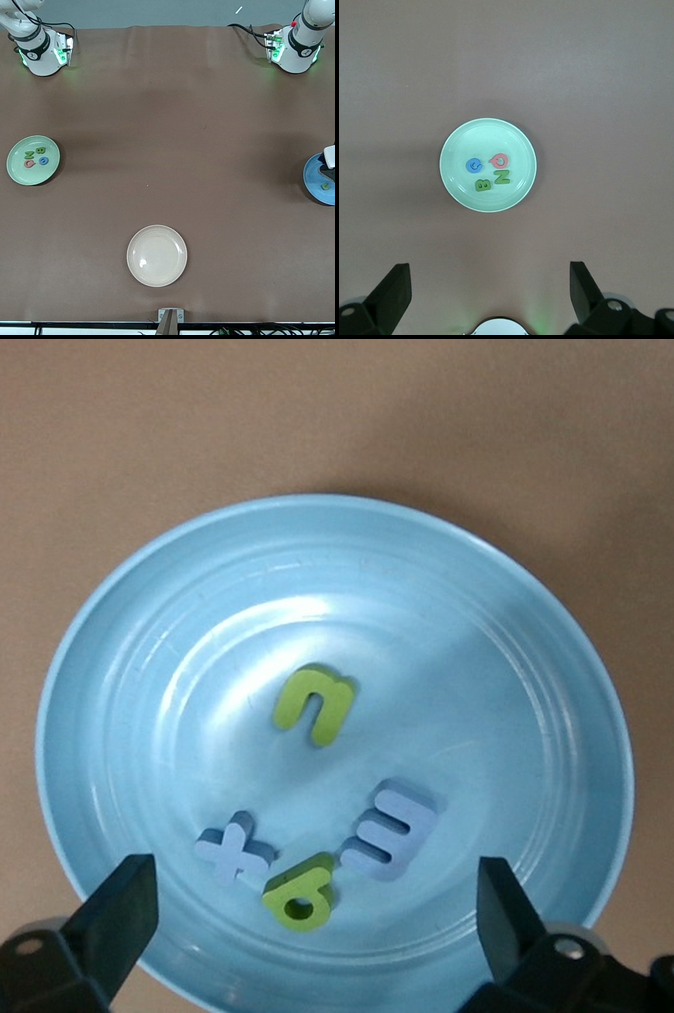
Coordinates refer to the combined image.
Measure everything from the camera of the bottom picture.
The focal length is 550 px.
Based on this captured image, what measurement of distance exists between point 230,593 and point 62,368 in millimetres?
92

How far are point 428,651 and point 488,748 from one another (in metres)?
0.041

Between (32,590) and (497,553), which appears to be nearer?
(497,553)

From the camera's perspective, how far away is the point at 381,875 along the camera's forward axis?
204mm

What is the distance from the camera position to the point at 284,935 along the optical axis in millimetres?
220

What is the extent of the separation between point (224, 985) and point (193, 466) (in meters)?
0.196

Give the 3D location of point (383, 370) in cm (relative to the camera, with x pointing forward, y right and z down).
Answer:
(16.9, 1.5, -9.5)

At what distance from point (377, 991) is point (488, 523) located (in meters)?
0.181

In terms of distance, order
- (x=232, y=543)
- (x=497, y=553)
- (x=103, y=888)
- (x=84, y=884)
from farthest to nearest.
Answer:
(x=84, y=884) > (x=232, y=543) > (x=497, y=553) > (x=103, y=888)

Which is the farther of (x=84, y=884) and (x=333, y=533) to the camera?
(x=84, y=884)

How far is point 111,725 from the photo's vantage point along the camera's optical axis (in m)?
0.202

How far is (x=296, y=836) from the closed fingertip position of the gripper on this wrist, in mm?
46

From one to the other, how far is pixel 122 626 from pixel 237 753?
61mm

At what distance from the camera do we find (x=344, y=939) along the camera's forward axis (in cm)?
21.7

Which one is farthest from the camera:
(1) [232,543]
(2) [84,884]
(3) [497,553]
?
(2) [84,884]

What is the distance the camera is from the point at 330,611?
0.185 m

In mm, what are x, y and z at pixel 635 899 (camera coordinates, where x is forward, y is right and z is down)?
(202, 114, 86)

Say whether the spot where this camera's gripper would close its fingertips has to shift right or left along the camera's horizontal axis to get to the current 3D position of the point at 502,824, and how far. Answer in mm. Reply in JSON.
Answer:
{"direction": "right", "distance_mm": 66}

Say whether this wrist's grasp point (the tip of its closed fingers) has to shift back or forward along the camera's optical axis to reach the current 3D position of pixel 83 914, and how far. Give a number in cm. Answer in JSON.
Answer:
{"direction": "back", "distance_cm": 4.5}

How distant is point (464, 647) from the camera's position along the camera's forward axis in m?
0.181

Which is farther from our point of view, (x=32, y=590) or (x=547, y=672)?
(x=32, y=590)

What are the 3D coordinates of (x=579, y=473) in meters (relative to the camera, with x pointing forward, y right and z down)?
(0.168, 0.076, -0.064)

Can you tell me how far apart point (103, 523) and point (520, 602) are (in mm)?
144

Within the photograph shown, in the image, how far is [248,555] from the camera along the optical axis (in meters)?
0.177

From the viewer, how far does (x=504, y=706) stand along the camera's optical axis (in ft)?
0.604

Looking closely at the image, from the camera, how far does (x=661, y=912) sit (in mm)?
202

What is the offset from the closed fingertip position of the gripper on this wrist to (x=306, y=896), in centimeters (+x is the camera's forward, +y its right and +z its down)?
(4.4, -0.6, 2.0)
